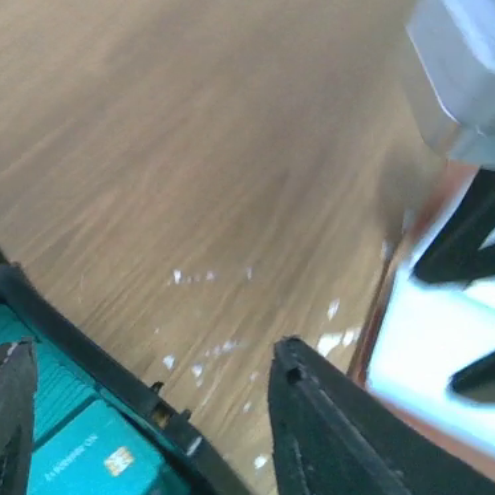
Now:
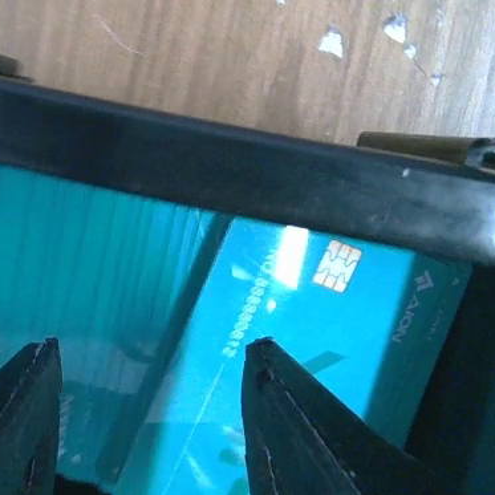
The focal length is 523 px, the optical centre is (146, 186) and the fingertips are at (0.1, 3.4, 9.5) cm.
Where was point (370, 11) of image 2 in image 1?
[190, 355]
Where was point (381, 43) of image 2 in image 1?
[189, 372]
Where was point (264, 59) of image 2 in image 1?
[138, 351]
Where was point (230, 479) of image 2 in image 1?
out of view
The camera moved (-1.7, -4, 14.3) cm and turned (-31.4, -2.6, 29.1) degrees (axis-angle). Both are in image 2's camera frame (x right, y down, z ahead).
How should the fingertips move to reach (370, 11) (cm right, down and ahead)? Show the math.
In image 1: (190, 355)
Lens distortion: small
With the camera's turn undone = (190, 355) rotated by (31.4, 2.6, -29.1) degrees = (217, 24)
Shift in x = 217 - 370 = -153 px
Pixels from centre = 217 - 146 = 71 px
Depth = (focal length · move right - pixels from centre · move ahead) / shift = (523 · (-1.7) - 71 · 14.3) / (-153) = (-889.1 - 1015.3) / (-153) = -1904.4 / (-153) = 12.4 cm
Right of the camera = (x - centre x) · depth / focal length = (370 - 146) · 12.4 / 523 = 5.3 cm
Down from the camera = (y - centre y) · depth / focal length = (11 - 186) · 12.4 / 523 = -4.1 cm
Offset = (right, down, depth) - fingertips = (5.3, -4.1, 12.4) - (0.1, 3.4, 9.5) = (5.2, -7.5, 2.9) cm
If I closed now, would that point be between the fingertips? no
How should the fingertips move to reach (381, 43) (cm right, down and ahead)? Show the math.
In image 1: (189, 372)
Lens distortion: small
With the camera's turn undone = (189, 372) rotated by (31.4, 2.6, -29.1) degrees = (223, 39)
Shift in x = 223 - 381 = -158 px
Pixels from centre = 223 - 146 = 77 px
Depth = (focal length · move right - pixels from centre · move ahead) / shift = (523 · (-1.7) - 77 · 14.3) / (-158) = (-889.1 - 1101.1) / (-158) = -1990.2 / (-158) = 12.6 cm
Right of the camera = (x - centre x) · depth / focal length = (381 - 146) · 12.6 / 523 = 5.7 cm
Down from the camera = (y - centre y) · depth / focal length = (43 - 186) · 12.6 / 523 = -3.4 cm
Offset = (right, down, depth) - fingertips = (5.7, -3.4, 12.6) - (0.1, 3.4, 9.5) = (5.6, -6.8, 3.1) cm
If I closed now, would that point be between the fingertips? no
